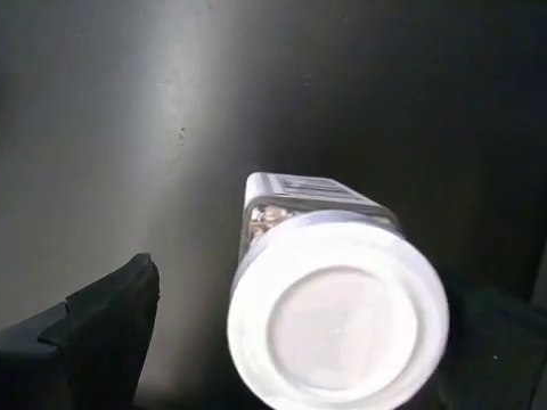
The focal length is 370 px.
Q1. Which of the white-lid jar at [336, 308] or pixel [541, 260] is the shorter distance from the camera?
A1. white-lid jar at [336, 308]

Q2. What's the z-distance of pixel [227, 97] from the camera, in inches? Just the number.
A2. 6.7

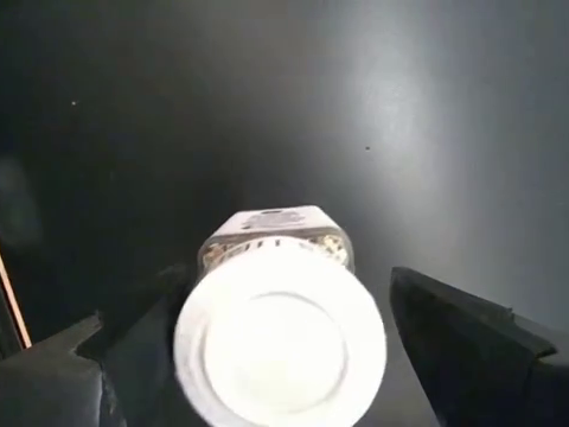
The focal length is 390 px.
Q3. Which of pixel [385, 155] or pixel [219, 337] is the shorter distance from the camera?
A3. pixel [219, 337]

Q4. What's the z-distance of pixel [45, 81] from the camera, in inches? Just the number.
A4. 6.9

